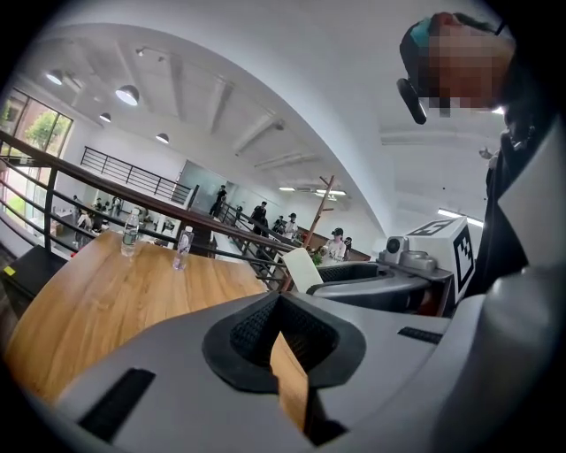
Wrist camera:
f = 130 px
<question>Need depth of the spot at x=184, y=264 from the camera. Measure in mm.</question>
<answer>579 mm.</answer>
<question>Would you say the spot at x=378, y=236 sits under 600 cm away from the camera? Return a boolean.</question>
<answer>True</answer>
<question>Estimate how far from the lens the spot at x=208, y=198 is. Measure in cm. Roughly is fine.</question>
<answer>507 cm.</answer>
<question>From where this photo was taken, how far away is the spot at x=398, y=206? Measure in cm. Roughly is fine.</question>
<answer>325 cm.</answer>
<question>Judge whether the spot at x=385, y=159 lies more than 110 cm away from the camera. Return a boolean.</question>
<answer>True</answer>
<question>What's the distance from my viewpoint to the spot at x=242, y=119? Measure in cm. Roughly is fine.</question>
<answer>312 cm.</answer>
